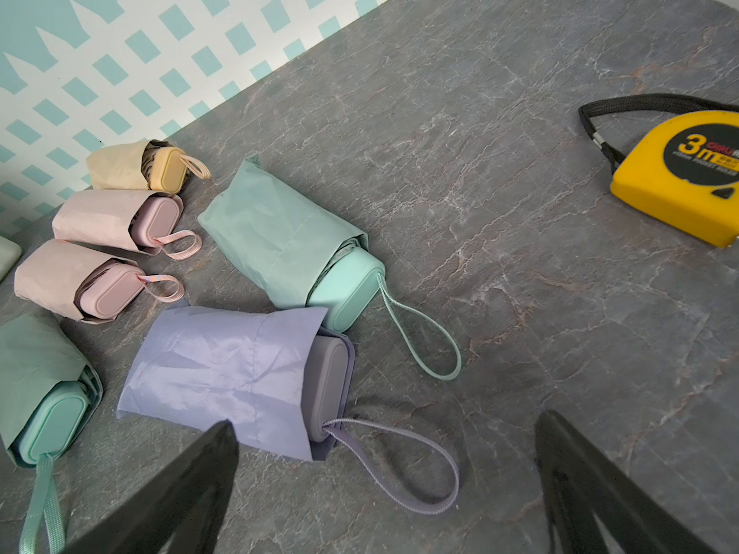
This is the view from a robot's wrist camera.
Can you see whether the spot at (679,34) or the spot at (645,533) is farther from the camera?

The spot at (679,34).

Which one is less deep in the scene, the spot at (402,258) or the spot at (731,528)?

The spot at (731,528).

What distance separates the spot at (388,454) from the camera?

16.9 cm.

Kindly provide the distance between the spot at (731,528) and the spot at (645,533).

10.6 cm.

